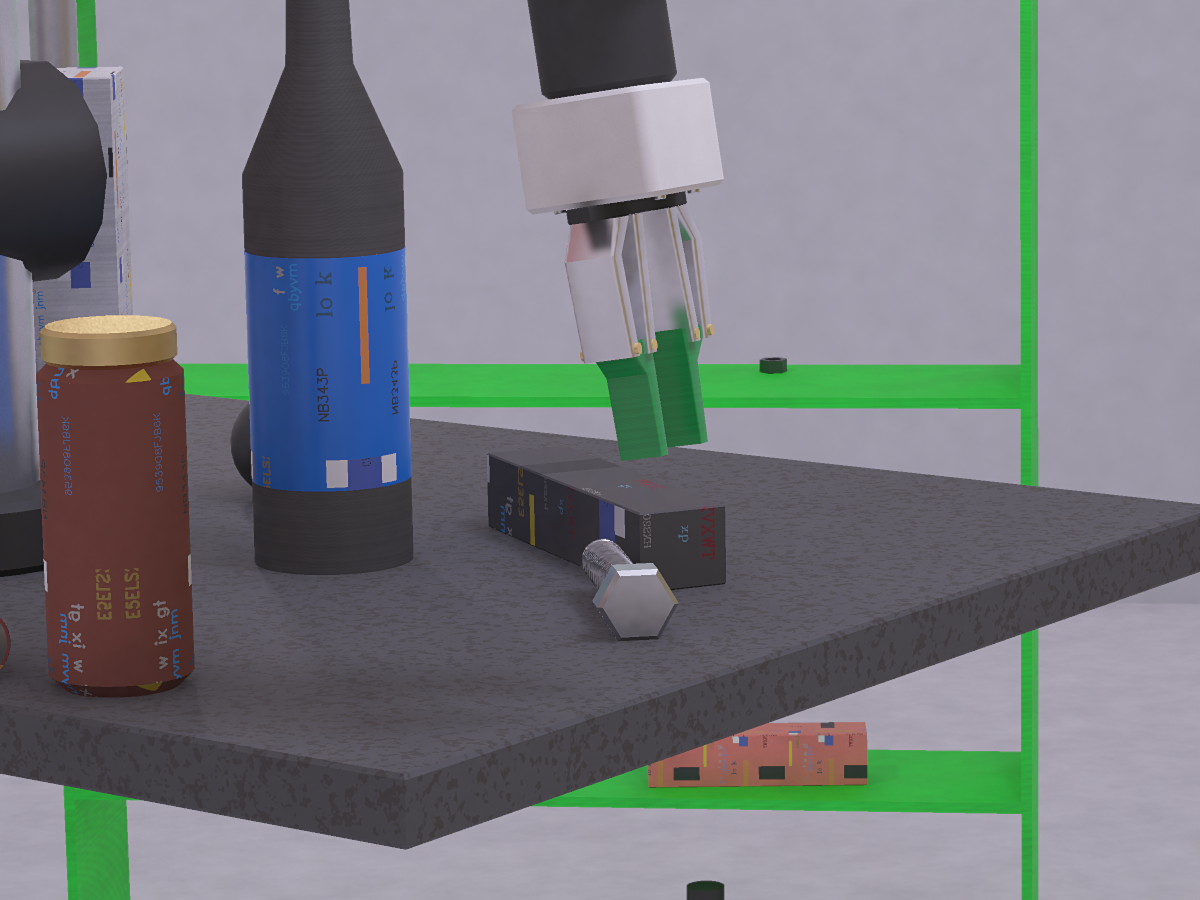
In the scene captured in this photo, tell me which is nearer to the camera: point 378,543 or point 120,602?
point 120,602

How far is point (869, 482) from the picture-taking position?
2.21 m

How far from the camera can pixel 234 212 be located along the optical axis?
5568mm

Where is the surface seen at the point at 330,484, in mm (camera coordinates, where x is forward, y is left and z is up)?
(1987, 126, -16)

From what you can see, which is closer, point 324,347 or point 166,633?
point 166,633

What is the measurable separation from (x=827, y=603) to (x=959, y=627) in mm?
65

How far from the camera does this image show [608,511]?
77.35 inches

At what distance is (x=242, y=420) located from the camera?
7.136ft

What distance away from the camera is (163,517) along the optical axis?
1744mm

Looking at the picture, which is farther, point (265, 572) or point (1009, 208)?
point (1009, 208)

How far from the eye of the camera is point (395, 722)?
5.580 feet

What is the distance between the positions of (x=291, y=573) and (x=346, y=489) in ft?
0.16

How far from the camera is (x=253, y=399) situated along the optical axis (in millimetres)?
2003

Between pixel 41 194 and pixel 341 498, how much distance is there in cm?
20.4

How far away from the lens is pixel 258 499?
79.11 inches

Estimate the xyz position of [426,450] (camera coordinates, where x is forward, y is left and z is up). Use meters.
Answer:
(2.326, 0.095, 0.000)

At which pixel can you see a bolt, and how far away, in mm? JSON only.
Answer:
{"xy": [628, 592], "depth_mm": 1836}

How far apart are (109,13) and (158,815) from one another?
1.41 meters
